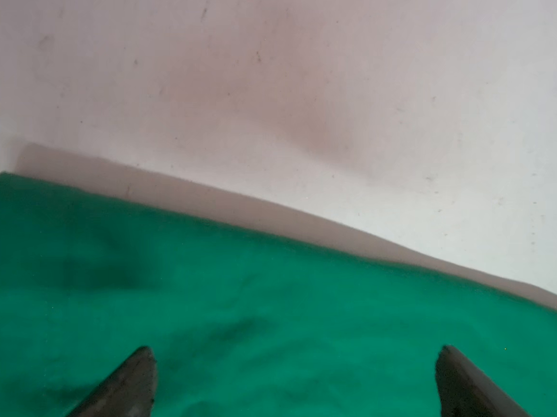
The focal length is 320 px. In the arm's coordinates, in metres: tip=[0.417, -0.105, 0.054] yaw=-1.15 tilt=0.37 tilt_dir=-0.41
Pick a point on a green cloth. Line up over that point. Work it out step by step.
Green cloth: pixel (297, 336)
Going straight down, the gripper lands at: (263, 294)
Error right in the picture ≈ 0.016 m
Error up in the picture ≈ -0.023 m
Picture right, in the arm's axes = (cos(yaw), sin(yaw)) = (cos(-1.15), sin(-1.15)) = (0.408, -0.913)
Picture up, in the arm's axes = (-sin(yaw), cos(yaw)) = (0.913, 0.408)
Move = error right × picture right + error up × picture up = 0.016 × (0.408, -0.913) + (-0.023) × (0.913, 0.408) = (-0.014, -0.024) m
New position = tip + move = (0.417, -0.105) + (-0.014, -0.024) = (0.403, -0.129) m
Distance to move = √((-0.014)² + (-0.024)²) = 0.028 m
Lined up before the move (within 0.02 m)? 0.028 ≥ 0.02, so no
